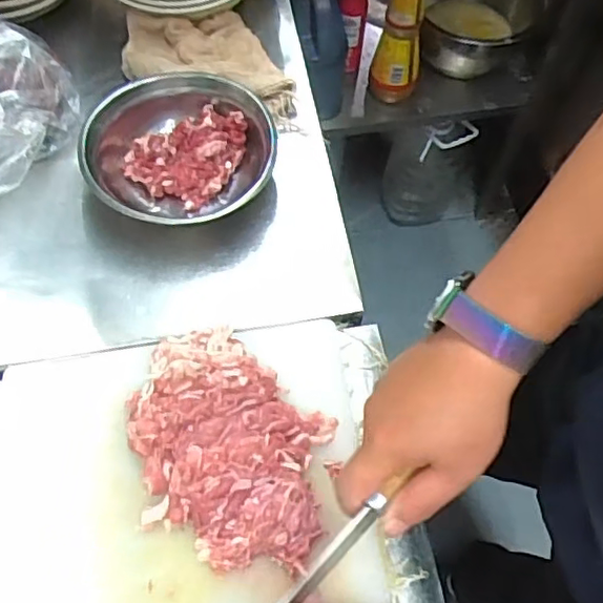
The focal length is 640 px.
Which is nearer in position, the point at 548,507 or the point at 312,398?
the point at 548,507

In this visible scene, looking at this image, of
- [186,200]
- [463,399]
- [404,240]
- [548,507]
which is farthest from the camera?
[404,240]

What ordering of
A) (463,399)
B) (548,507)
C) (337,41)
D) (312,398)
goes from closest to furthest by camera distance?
1. (463,399)
2. (548,507)
3. (312,398)
4. (337,41)

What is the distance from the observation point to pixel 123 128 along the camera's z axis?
64.4cm

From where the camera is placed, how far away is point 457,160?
4.513ft

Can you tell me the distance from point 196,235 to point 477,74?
80.1 cm

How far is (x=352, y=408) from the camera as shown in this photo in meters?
0.53

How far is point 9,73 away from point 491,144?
3.573ft

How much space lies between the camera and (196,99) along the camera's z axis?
63.4cm

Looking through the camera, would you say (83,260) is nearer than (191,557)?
No

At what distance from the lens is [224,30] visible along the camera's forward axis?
680 mm

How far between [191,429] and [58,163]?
312 mm

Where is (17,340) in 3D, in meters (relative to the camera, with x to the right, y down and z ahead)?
(-0.243, 0.034, 0.545)

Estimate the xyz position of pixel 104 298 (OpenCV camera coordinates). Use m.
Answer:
(-0.174, -0.002, 0.562)

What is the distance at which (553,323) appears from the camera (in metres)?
0.36

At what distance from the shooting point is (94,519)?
487mm

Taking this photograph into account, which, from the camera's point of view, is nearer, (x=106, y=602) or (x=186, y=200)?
(x=106, y=602)

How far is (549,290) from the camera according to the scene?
0.35 m

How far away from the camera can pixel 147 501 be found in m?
0.49

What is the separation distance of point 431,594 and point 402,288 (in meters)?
1.03

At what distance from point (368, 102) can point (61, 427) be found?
842 mm

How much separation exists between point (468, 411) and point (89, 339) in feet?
1.09

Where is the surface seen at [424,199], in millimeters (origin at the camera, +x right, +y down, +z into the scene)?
(284, -235, 1466)
